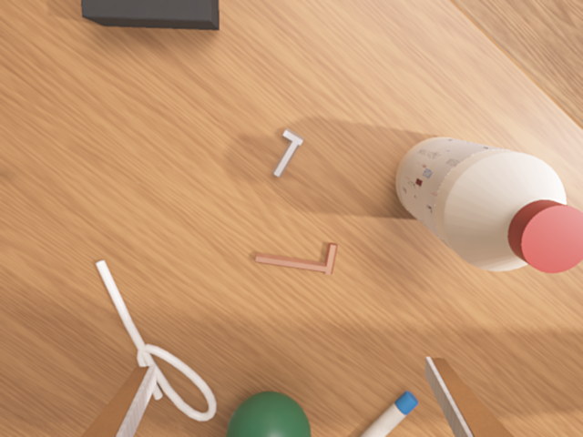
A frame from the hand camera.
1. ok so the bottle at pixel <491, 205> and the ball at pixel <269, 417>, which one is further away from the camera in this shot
The ball.
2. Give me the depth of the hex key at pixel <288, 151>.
13.4 inches.
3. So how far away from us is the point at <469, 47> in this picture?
13.1 inches.
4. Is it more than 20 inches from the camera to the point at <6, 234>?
No.
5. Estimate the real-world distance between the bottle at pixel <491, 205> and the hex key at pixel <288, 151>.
6.2 inches.
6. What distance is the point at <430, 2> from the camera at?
12.8 inches.
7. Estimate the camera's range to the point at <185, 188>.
13.9 inches.
